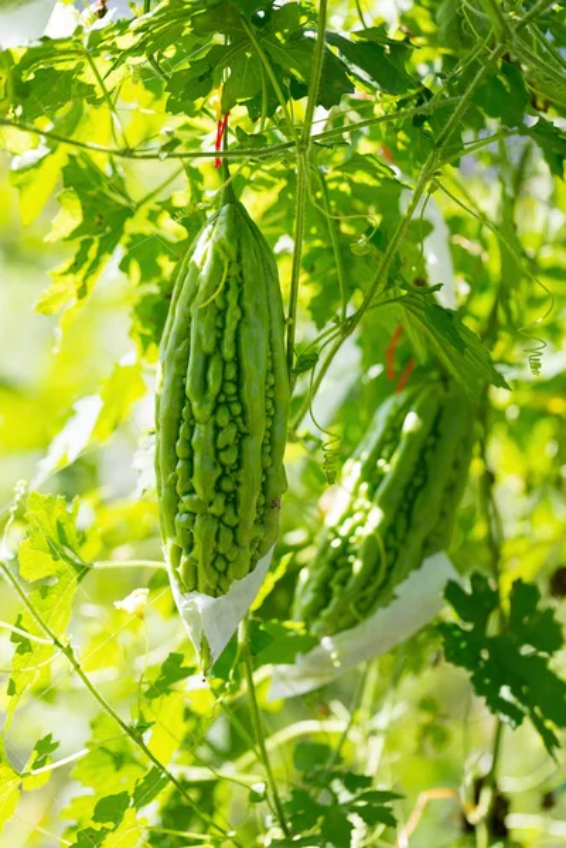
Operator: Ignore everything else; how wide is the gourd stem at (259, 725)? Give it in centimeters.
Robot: About 0.5 cm
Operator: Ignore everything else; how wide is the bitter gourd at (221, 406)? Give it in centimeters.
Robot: About 6.3 cm
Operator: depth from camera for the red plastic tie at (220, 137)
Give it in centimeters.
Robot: About 93.3 cm
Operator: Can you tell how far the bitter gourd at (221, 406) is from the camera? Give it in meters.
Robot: About 0.844 m
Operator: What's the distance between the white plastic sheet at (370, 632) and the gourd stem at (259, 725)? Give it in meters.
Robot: About 0.142 m
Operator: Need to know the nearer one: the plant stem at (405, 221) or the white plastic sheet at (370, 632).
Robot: The plant stem
